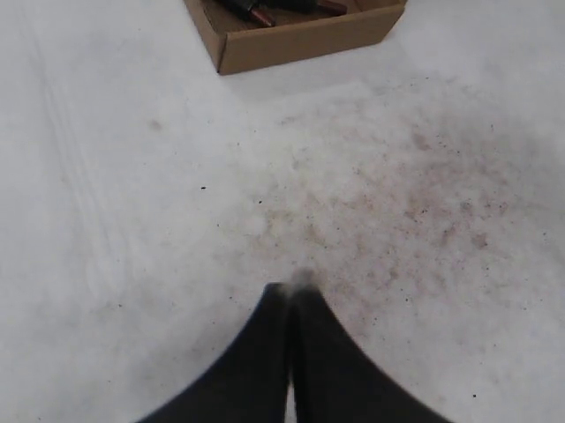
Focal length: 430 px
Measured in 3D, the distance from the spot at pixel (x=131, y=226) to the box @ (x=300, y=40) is 7 in.
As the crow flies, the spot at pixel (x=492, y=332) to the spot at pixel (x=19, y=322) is 11 in.
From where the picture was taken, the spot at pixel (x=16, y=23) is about 12 in away.
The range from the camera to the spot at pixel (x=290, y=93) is 13 in.
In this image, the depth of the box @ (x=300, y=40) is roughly 13 in.
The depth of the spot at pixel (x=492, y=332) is 11 in.
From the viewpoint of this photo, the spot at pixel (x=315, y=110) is 13 in away.
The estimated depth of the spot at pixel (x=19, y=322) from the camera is 9 in.
